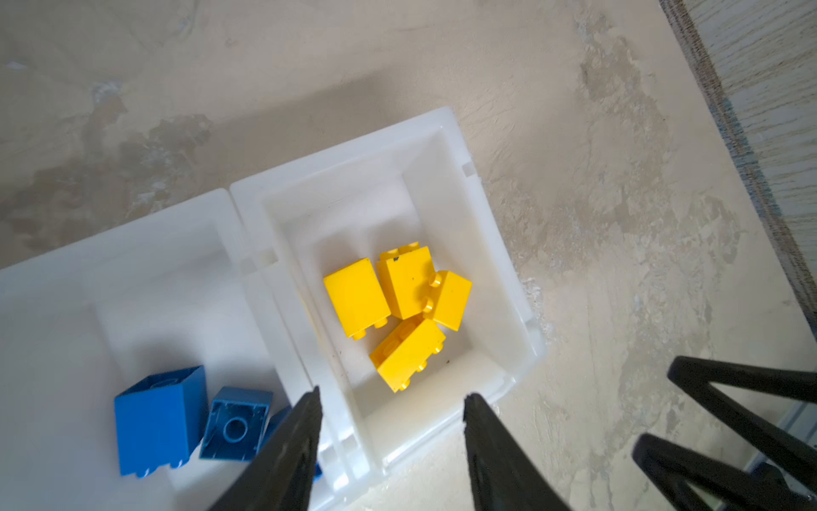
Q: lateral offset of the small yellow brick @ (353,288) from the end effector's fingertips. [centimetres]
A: left 2.4cm
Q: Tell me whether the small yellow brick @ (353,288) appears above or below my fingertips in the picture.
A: above
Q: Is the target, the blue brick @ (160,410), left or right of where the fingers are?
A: left
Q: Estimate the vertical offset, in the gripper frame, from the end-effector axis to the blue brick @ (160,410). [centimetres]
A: down 5.2cm
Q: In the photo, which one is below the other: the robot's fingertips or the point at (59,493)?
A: the point at (59,493)
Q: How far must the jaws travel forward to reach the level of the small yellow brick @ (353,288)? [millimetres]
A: 86mm
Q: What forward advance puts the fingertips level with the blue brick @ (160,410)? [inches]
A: 1.5in
